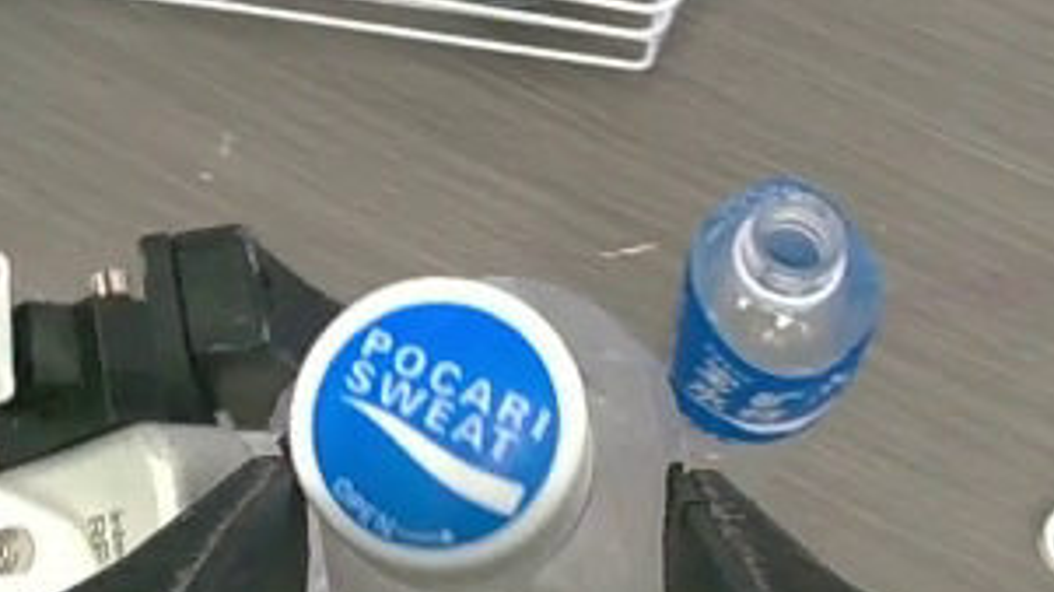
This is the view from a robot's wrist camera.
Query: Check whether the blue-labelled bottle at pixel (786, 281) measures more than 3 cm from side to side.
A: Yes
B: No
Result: A
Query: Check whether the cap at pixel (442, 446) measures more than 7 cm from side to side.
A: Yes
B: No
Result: B
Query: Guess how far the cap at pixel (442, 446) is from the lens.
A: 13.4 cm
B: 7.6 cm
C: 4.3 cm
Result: A
